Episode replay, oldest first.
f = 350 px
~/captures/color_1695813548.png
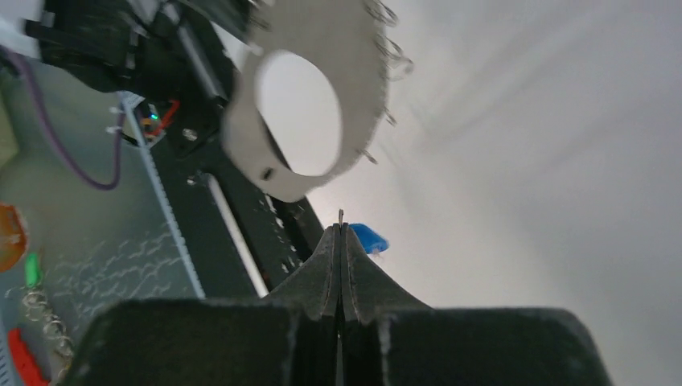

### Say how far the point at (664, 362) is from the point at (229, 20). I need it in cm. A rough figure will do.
distance from the point at (664, 362) to the point at (229, 20) is roughly 34 cm

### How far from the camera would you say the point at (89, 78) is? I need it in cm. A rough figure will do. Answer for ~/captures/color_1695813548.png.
Relative to the camera, the point at (89, 78) sits at a depth of 33 cm.

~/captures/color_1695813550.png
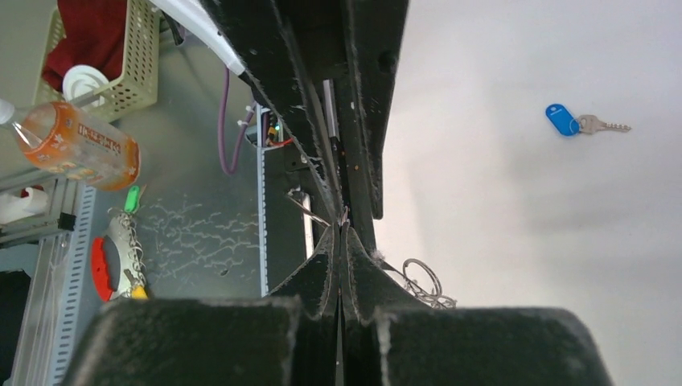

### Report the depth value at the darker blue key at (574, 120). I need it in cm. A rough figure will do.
The z-distance from the camera to the darker blue key at (574, 120) is 41 cm.

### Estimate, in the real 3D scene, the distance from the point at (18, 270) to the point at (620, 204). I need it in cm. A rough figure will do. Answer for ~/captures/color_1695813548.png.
The distance of the point at (18, 270) from the point at (620, 204) is about 72 cm.

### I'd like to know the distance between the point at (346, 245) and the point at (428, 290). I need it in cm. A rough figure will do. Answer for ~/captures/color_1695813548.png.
Between the point at (346, 245) and the point at (428, 290), the distance is 21 cm.

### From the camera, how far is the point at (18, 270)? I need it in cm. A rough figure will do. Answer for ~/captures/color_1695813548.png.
The point at (18, 270) sits 49 cm from the camera.

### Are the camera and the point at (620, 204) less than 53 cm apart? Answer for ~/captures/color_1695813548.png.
yes

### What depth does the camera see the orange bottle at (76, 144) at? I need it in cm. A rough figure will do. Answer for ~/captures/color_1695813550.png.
Along the camera's viewing axis, the orange bottle at (76, 144) is 50 cm out.

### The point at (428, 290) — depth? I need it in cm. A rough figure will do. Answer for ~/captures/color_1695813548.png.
The distance between the camera and the point at (428, 290) comes out to 30 cm.

